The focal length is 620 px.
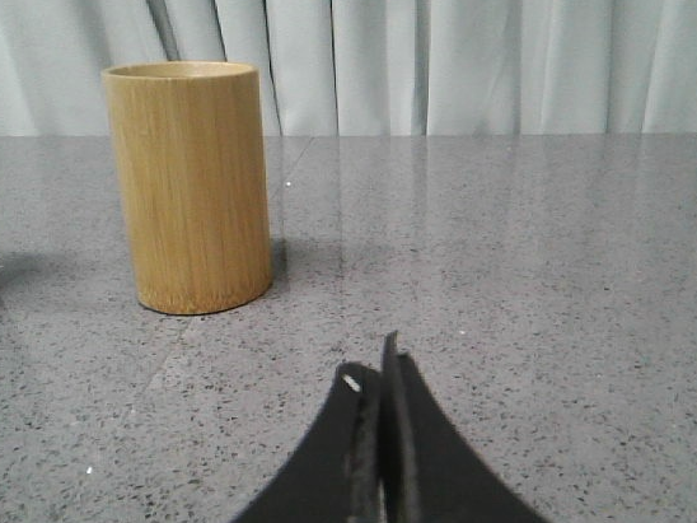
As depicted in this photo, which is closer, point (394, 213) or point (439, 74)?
point (394, 213)

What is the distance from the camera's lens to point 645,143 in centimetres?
69.0

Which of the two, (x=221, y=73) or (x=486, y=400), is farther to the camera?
(x=221, y=73)

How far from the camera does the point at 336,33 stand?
28.19 inches

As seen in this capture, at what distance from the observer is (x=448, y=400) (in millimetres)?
277

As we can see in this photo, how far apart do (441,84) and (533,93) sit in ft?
0.352

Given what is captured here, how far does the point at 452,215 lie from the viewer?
1.619 ft

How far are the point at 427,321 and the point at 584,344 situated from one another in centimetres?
8.0

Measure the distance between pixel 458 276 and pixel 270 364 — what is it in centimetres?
14.1

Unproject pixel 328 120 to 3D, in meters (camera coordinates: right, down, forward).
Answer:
(-0.024, -0.173, 0.761)

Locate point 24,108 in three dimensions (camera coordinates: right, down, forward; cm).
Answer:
(-40.0, -18.9, 78.6)

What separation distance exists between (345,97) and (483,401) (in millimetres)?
540

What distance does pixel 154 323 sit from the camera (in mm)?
349

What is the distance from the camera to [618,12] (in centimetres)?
67.8

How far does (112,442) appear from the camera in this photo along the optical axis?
262 millimetres

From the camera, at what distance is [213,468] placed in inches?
9.64

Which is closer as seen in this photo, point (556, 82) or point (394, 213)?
point (394, 213)

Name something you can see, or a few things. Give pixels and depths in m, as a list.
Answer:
- tall yellow-brown bamboo cylinder (193, 182): 0.325 m
